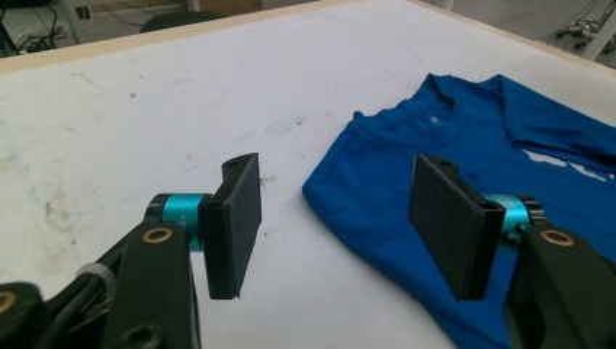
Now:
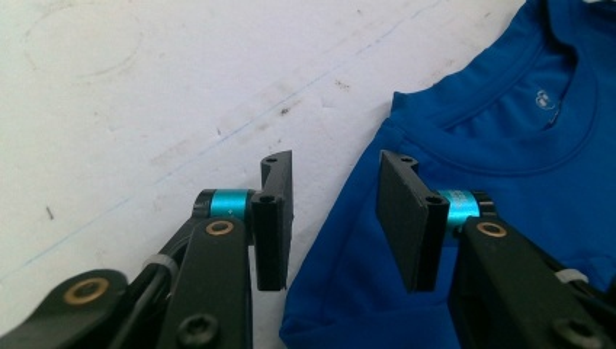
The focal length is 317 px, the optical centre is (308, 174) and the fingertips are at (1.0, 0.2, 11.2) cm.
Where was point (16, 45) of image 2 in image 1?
[164, 96]
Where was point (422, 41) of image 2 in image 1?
[371, 97]
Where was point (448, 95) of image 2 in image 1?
[383, 117]
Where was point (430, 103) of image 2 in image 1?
[374, 121]
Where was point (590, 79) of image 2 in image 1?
[462, 112]
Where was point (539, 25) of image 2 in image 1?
[434, 90]
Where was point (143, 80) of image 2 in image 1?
[227, 109]
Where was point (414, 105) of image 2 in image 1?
[366, 121]
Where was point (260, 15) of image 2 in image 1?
[285, 84]
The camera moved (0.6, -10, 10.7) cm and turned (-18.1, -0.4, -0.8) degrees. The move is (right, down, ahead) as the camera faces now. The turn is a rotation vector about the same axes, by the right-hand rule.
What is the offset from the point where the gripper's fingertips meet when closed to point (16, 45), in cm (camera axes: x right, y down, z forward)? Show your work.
In image 1: (164, 96)
Lens distortion: small
With the camera's turn undone = (164, 96) rotated by (18.1, 0.4, 0.8) degrees = (148, -25)
Shift in x = 148 - 16 = 132 px
Pixels from centre = 148 - 308 = -160 px
Depth = (focal length * move right - pixels from centre * move ahead) / shift = (317 * 0.6 - (-160) * 10.7) / 132 = (190.2 - (-1712)) / 132 = 1902.2 / 132 = 14.4 cm
Right of the camera = (x - centre x) * depth / focal length = (16 - 308) * 14.4 / 317 = -13.3 cm
Down from the camera = (y - centre y) * depth / focal length = (45 - 174) * 14.4 / 317 = -5.9 cm
From the fingertips = (right, down, depth) - fingertips = (-13.3, -5.9, 14.4) - (1.0, 0.2, 11.2) = (-14.3, -6.1, 3.2) cm
Between the fingers? no
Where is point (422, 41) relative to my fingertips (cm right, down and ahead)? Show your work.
In image 1: (371, 97)
Lens distortion: small
With the camera's turn undone = (371, 97) rotated by (18.1, 0.4, 0.8) degrees = (384, -21)
Shift in y = -21 - 41 = -62 px
Pixels from centre = -21 - 174 = -195 px
Depth = (focal length * move down - pixels from centre * move ahead) / shift = (317 * (-10) - (-195) * 10.7) / (-62) = (-3170 - (-2086.5)) / (-62) = -1083.5 / (-62) = 17.5 cm
Right of the camera = (x - centre x) * depth / focal length = (422 - 308) * 17.5 / 317 = 6.3 cm
Down from the camera = (y - centre y) * depth / focal length = (41 - 174) * 17.5 / 317 = -7.3 cm
From the fingertips = (right, down, depth) - fingertips = (6.3, -7.3, 17.5) - (1.0, 0.2, 11.2) = (5.3, -7.5, 6.3) cm
Between the fingers? no
